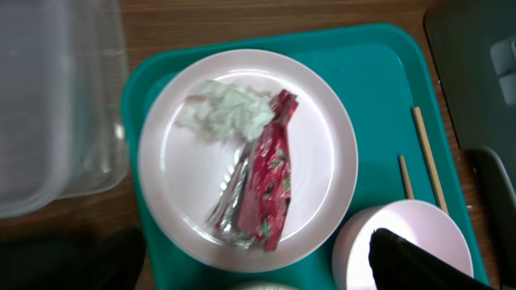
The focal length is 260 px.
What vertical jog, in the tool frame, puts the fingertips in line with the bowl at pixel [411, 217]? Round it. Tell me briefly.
Move 9 cm down.
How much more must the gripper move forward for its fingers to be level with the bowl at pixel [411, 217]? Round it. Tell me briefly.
Looks like 12 cm.
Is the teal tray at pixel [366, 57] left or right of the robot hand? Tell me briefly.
Confirmed: right.
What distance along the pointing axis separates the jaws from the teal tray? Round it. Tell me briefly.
It's 22 cm.
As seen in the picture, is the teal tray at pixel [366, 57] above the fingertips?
Yes.
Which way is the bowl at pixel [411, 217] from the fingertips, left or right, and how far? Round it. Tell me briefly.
About 14 cm right.
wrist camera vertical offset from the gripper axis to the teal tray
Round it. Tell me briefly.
3 cm up in the wrist view.
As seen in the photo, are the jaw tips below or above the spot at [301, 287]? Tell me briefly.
The jaw tips appear above the spot at [301, 287] in the photo.
